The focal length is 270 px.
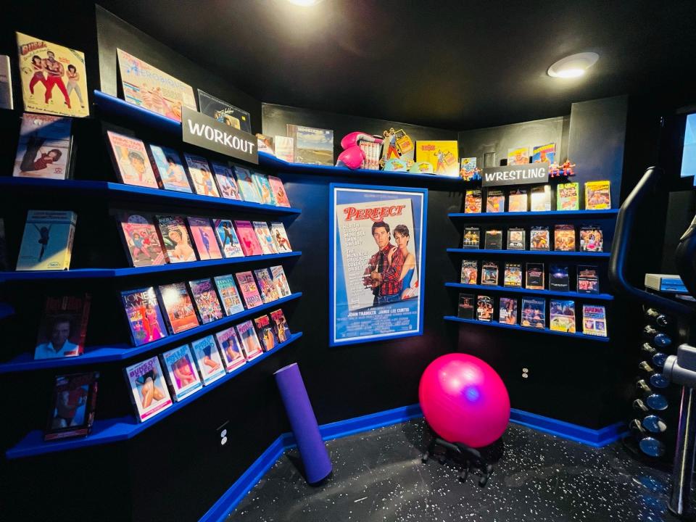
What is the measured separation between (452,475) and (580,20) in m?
3.15

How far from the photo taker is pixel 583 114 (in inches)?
98.7

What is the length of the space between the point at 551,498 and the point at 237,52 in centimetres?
383

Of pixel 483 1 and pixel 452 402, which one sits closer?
pixel 483 1

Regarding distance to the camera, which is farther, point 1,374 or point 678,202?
point 678,202

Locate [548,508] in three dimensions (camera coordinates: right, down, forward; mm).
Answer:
(1399, 1728, 1907)

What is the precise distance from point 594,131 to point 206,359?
12.1 ft

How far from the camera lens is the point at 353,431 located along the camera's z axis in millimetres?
2719

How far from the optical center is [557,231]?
2613 mm

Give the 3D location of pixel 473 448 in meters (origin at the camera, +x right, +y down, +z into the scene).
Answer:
(1.04, 1.55, 2.26)

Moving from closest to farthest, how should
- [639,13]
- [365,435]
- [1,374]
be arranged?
1. [1,374]
2. [639,13]
3. [365,435]

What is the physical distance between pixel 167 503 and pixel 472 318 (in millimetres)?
2828

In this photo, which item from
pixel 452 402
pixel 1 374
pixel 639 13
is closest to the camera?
pixel 1 374

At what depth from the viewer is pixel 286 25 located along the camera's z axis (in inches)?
61.7

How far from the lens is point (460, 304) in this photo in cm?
300

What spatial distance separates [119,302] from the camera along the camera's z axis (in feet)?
4.27

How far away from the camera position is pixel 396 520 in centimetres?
182

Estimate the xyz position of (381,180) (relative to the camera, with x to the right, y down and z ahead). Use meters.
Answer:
(0.33, -0.79, 2.67)

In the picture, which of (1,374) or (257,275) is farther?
(257,275)

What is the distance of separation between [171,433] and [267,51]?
2.41 m

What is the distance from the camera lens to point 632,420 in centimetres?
244

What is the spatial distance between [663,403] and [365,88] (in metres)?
3.51

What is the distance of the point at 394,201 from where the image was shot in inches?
105
